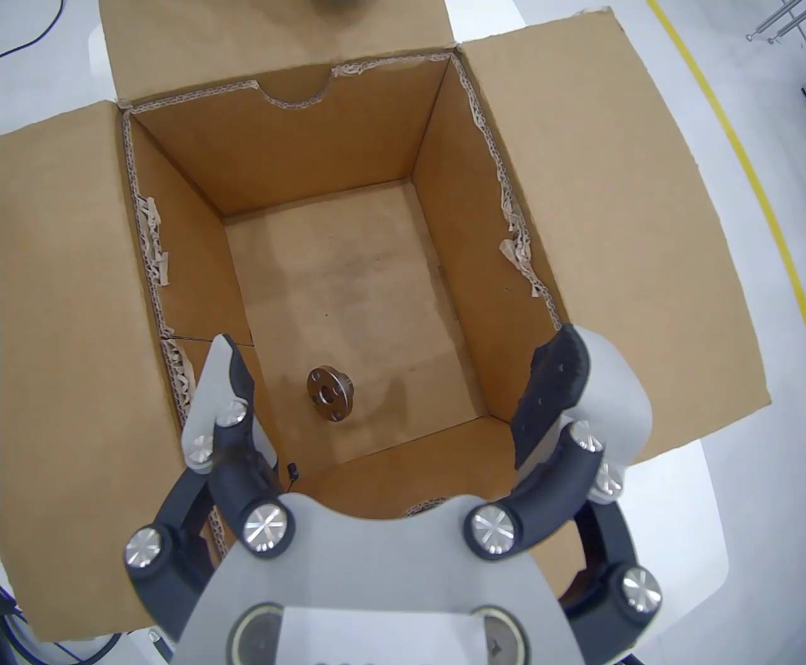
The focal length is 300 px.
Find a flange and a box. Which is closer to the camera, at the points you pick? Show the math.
Flange: at (329, 394), depth: about 29.7 cm
Box: at (62, 252), depth: about 15.5 cm
Comparison: 15.5 < 29.7
Answer: box
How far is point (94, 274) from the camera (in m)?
0.16
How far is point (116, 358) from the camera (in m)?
0.15
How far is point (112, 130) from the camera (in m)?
0.17
